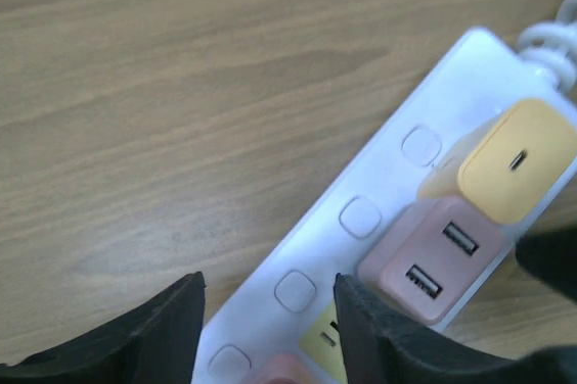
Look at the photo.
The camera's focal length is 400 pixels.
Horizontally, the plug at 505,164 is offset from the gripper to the right.
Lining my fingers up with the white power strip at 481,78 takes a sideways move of 93 mm to the right.
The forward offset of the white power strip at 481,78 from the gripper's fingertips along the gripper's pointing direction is 84 mm.
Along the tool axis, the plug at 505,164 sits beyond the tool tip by 19 mm.
